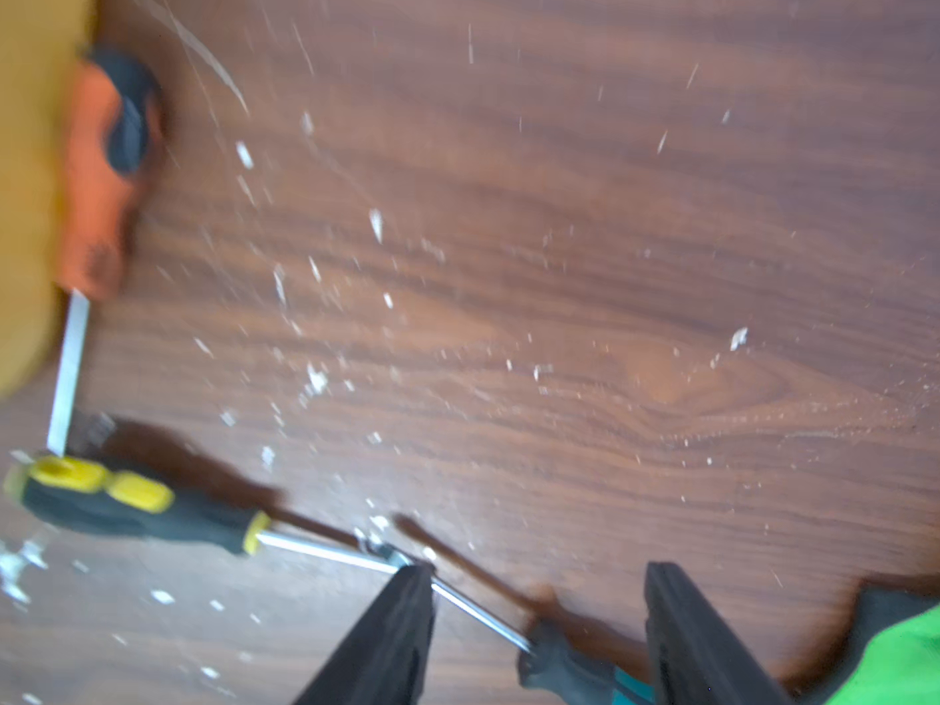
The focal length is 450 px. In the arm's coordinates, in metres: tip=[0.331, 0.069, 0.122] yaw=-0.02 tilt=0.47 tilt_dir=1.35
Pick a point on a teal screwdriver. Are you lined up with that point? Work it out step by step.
Teal screwdriver: at (112, 499)
Where the gripper would land: (498, 454)
Error right in the picture ≈ -0.148 m
Error up in the picture ≈ -0.008 m
Picture right, in the arm's axes = (cos(yaw), sin(yaw)) = (cos(-0.02), sin(-0.02)) = (1.000, -0.020)
Picture up, in the arm's axes = (-sin(yaw), cos(yaw)) = (0.020, 1.000)
Move = error right × picture right + error up × picture up = -0.148 × (1.000, -0.020) + (-0.008) × (0.020, 1.000) = (-0.148, -0.005) m
Target = tip + move = (0.331, 0.069) + (-0.148, -0.005) = (0.183, 0.064) m
Distance to move = √((-0.148)² + (-0.005)²) = 0.148 m
Lined up (within 0.02 m)? 0.148 ≥ 0.02, so no
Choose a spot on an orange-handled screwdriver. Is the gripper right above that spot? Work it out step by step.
Orange-handled screwdriver: at (112, 139)
Where the gripper would land: (498, 454)
Error right in the picture ≈ -0.142 m
Error up in the picture ≈ 0.117 m
Picture right, in the arm's axes = (cos(yaw), sin(yaw)) = (cos(-0.02), sin(-0.02)) = (1.000, -0.020)
Picture up, in the arm's axes = (-sin(yaw), cos(yaw)) = (0.020, 1.000)
Move = error right × picture right + error up × picture up = -0.142 × (1.000, -0.020) + 0.117 × (0.020, 1.000) = (-0.140, 0.120) m
Target = tip + move = (0.331, 0.069) + (-0.140, 0.120) = (0.191, 0.189) m
Distance to move = √((-0.140)² + 0.120²) = 0.184 m
Lined up (within 0.02 m)? 0.184 ≥ 0.02, so no
